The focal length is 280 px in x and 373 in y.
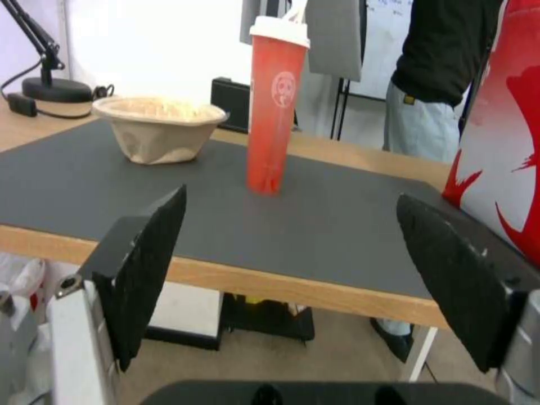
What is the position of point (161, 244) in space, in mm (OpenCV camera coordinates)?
(-41, 12, 104)

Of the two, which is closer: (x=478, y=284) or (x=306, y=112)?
(x=478, y=284)

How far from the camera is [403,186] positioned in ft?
2.00

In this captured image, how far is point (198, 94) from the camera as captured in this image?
898mm

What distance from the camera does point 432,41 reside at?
121.9 cm

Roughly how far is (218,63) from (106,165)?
1.771 ft

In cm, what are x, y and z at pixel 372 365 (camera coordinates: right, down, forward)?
(49.4, 58.2, 129.6)

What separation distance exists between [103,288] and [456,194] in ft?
2.06

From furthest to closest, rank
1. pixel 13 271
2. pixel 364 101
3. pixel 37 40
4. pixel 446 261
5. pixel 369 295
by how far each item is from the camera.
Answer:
pixel 364 101
pixel 13 271
pixel 37 40
pixel 369 295
pixel 446 261

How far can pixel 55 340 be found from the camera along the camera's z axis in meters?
0.06

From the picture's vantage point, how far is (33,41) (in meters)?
0.69

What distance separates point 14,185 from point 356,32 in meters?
1.89

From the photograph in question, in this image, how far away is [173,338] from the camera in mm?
1181

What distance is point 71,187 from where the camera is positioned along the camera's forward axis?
354mm

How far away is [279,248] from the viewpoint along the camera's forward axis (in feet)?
1.07

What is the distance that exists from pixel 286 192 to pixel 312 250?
0.14m

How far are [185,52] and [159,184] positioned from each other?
22.90 inches

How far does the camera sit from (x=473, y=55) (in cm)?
119.8

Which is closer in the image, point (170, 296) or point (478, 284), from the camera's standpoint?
point (478, 284)

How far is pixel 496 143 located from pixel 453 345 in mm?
1416

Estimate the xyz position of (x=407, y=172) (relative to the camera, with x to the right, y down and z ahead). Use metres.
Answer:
(0.370, -0.061, 0.731)

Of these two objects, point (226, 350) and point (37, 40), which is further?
point (226, 350)

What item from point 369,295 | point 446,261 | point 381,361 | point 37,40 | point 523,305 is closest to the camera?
point 523,305
